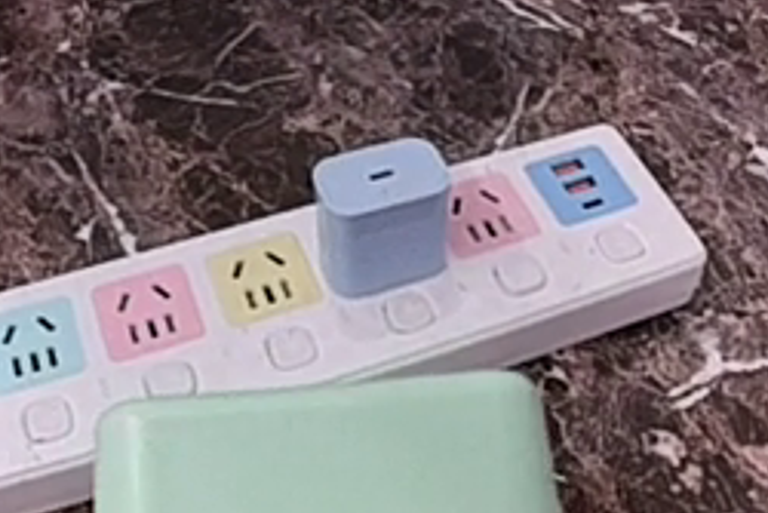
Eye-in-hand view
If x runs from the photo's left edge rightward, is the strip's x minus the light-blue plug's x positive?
no
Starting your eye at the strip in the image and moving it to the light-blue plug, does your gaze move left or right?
right
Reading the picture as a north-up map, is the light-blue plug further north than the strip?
yes
